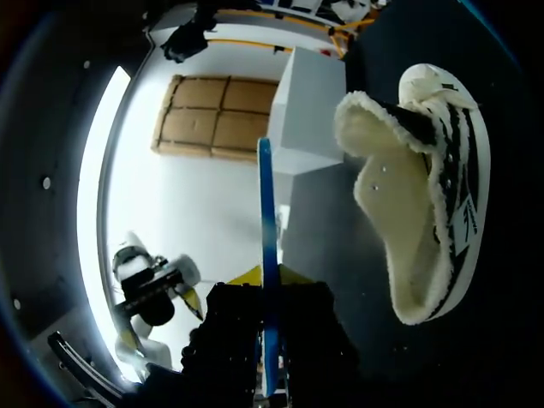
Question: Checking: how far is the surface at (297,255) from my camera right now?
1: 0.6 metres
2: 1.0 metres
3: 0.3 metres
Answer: 1: 0.6 metres

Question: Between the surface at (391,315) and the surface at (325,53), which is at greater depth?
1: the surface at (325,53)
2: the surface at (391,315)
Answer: 1: the surface at (325,53)

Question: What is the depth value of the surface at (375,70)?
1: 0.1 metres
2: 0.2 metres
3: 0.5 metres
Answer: 2: 0.2 metres

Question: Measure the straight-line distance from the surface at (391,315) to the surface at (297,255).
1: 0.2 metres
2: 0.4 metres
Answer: 2: 0.4 metres

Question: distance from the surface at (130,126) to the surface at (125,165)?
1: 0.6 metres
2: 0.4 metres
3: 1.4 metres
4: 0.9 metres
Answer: 2: 0.4 metres

